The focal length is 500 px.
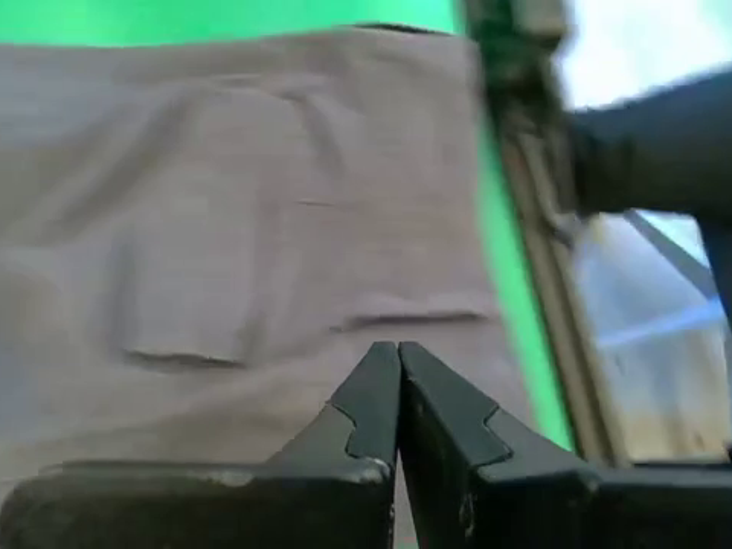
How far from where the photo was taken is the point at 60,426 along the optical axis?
0.422 feet

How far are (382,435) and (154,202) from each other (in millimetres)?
150

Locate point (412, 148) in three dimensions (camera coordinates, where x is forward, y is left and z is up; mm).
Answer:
(205, -19, 52)

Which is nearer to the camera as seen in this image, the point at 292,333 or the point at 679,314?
the point at 292,333

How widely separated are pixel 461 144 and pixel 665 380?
1062mm

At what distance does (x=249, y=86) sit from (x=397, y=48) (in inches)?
2.89

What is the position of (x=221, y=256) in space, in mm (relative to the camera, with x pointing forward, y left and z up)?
(165, 49, 6)

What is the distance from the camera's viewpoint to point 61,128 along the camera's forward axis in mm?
213

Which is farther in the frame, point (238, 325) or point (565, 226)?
point (565, 226)

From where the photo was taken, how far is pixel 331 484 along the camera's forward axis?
34mm

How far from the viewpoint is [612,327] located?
108.7 centimetres

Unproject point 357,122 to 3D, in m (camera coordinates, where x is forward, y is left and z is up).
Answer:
(0.216, 0.004, 0.066)

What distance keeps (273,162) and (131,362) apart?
0.330 ft

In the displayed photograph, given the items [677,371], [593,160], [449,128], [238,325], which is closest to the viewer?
[238,325]

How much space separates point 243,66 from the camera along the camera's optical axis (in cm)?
24.5

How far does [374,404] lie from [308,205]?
127 millimetres

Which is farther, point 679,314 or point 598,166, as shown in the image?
point 679,314

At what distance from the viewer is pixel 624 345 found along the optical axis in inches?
42.09

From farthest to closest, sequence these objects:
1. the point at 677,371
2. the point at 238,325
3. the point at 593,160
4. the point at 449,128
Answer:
1. the point at 677,371
2. the point at 593,160
3. the point at 449,128
4. the point at 238,325

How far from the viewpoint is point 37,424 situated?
0.425 ft

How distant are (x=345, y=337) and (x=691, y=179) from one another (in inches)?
23.89

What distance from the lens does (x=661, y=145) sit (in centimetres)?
59.7

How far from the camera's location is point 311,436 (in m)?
0.06
